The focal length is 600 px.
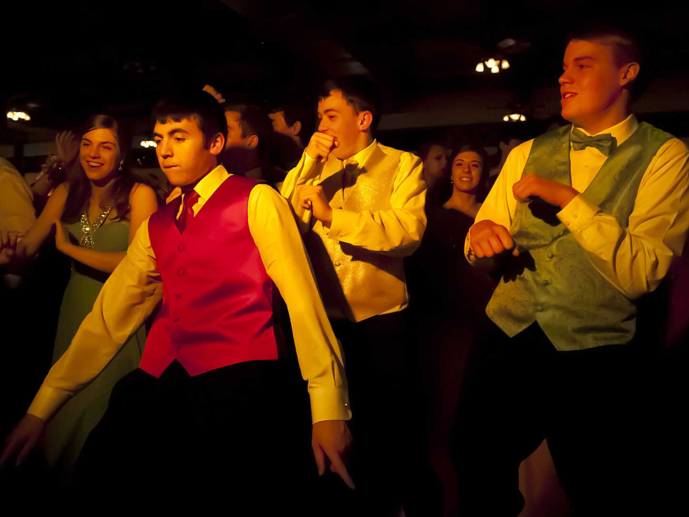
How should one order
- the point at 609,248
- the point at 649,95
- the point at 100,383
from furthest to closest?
the point at 100,383, the point at 649,95, the point at 609,248

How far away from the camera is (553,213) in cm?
151

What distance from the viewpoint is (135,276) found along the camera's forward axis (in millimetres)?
1635

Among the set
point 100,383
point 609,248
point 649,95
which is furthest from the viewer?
point 100,383

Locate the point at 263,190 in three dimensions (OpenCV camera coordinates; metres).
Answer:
(-0.20, -0.17, 1.52)

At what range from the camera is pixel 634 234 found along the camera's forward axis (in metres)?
1.41

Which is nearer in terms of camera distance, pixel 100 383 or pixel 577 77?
pixel 577 77

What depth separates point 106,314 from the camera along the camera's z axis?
1.63 metres

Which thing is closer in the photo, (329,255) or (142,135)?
(329,255)

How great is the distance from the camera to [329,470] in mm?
1432

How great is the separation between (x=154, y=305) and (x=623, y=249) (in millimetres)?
1219

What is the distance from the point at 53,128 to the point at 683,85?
2.09m

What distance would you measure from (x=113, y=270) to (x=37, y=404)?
0.44m

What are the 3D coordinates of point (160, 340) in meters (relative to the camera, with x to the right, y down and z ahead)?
(-0.47, 0.21, 1.55)

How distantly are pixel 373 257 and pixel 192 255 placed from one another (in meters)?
0.50

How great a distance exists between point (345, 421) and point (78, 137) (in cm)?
141

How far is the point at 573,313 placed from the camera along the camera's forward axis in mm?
1458

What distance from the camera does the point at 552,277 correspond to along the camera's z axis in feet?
4.86

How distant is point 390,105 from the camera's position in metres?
2.03

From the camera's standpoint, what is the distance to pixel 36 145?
2.24 m

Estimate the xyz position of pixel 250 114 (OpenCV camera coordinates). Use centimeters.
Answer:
(-31, -48, 198)

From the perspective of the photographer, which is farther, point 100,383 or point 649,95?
point 100,383

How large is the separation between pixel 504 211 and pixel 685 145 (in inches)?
17.7
